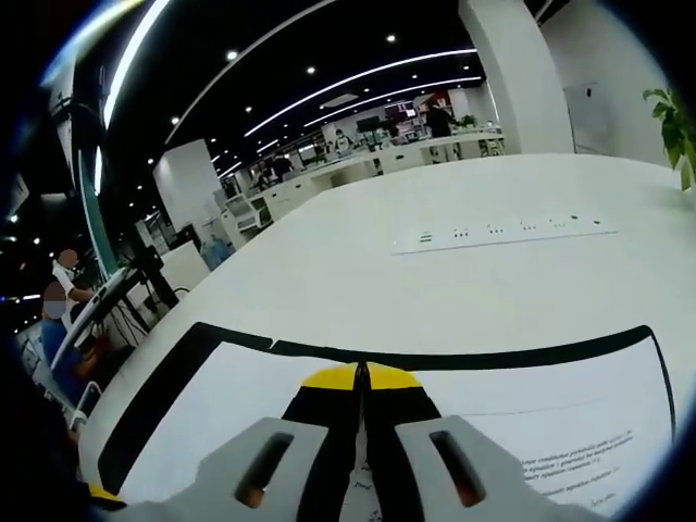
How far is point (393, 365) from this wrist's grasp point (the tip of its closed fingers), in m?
0.02

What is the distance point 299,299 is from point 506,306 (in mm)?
197

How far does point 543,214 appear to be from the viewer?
0.711 ft

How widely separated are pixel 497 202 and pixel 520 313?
230mm

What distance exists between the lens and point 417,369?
123 millimetres

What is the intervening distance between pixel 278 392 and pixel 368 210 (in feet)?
1.24

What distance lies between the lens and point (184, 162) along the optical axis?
10.643 ft

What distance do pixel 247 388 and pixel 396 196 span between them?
1.458 ft

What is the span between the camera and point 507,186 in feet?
1.11

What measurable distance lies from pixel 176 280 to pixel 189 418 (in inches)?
73.45

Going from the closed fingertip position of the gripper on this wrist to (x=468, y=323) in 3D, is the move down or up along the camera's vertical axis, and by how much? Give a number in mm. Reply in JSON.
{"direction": "up", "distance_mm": 23}

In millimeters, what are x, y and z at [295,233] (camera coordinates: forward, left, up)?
(485, 134, 72)

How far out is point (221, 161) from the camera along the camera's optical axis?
15.263ft

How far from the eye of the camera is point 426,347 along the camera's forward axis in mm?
135

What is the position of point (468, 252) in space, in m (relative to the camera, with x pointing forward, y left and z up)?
(0.210, -0.111, 0.014)

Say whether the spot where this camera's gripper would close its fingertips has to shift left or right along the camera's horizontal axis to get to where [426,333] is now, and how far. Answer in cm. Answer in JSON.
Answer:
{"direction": "right", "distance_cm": 4.3}

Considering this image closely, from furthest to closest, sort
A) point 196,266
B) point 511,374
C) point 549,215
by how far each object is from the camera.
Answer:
point 196,266 > point 549,215 > point 511,374

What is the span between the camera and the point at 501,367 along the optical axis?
0.10 meters

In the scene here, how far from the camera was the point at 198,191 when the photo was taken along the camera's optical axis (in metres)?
3.58

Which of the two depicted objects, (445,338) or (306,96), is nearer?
(445,338)

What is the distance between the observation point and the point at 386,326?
0.541 ft

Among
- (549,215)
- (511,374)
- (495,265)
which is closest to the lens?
(511,374)

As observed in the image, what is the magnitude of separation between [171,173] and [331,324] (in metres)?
4.90

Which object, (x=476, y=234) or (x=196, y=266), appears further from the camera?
(x=196, y=266)

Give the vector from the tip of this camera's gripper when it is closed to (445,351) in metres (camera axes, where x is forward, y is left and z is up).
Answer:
(0.001, -0.050, 0.010)

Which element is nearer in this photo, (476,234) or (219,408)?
(219,408)

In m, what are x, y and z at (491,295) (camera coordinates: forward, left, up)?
(0.152, -0.102, -0.022)
